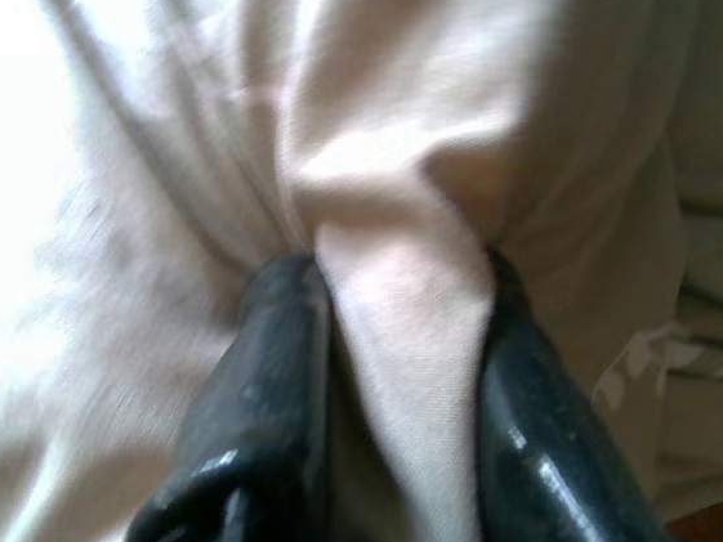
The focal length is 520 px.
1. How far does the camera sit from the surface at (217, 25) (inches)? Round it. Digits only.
3
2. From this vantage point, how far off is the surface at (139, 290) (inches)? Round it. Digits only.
3
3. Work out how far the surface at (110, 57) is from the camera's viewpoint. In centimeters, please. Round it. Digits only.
9
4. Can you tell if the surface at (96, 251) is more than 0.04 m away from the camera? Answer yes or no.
yes
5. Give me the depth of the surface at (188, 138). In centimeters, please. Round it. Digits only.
9
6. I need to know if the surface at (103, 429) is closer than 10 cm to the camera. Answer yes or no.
yes
